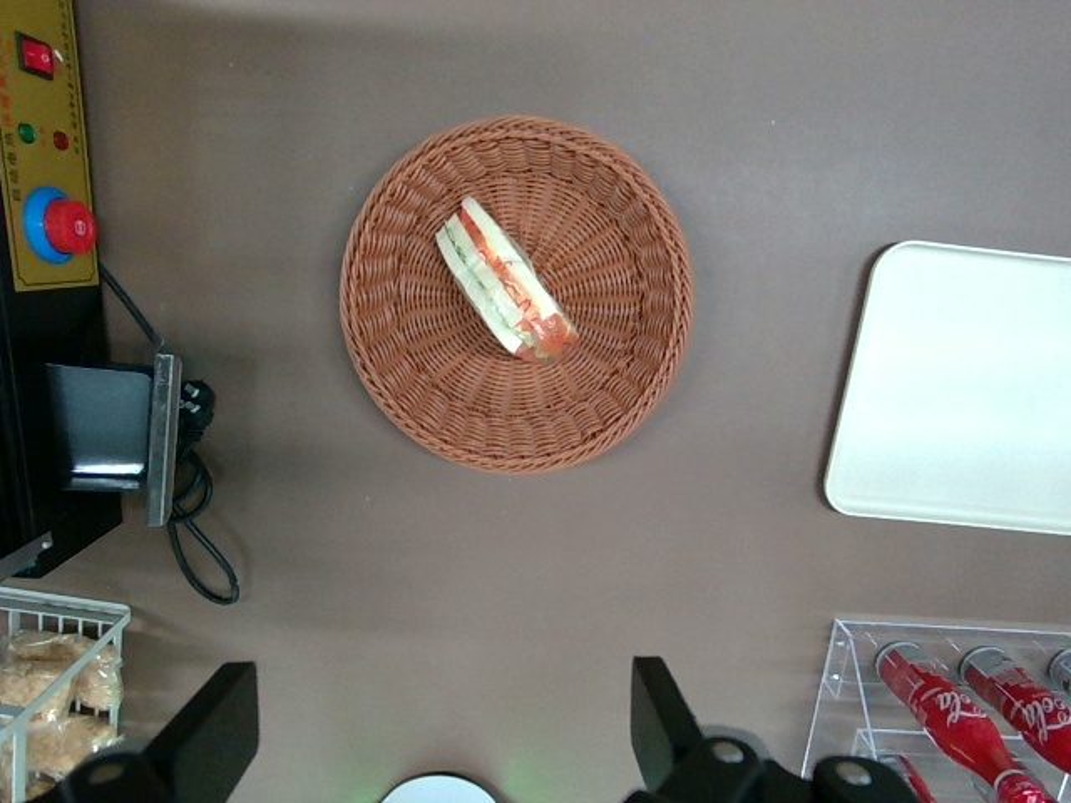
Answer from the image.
[request] If the camera's axes are x right, y down, z forward, what are the coordinates of the sandwich relative to the camera, in millimetres?
[reply] (-28, -103, 514)
